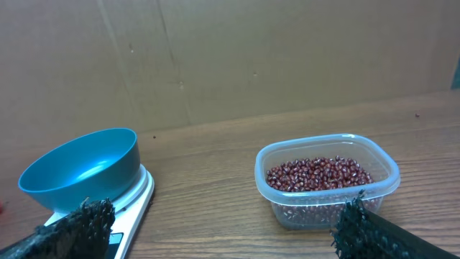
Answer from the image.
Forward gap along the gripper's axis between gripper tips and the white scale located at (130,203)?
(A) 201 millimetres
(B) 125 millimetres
A
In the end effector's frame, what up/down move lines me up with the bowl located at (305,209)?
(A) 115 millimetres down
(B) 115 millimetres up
A
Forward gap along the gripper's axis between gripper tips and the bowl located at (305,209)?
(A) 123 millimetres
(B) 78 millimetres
A
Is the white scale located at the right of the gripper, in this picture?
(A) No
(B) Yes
A
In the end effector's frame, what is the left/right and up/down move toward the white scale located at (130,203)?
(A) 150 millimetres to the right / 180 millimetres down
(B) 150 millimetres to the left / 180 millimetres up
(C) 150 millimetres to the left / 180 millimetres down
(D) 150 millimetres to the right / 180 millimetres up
C
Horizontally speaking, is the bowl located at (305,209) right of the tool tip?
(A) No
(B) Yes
B
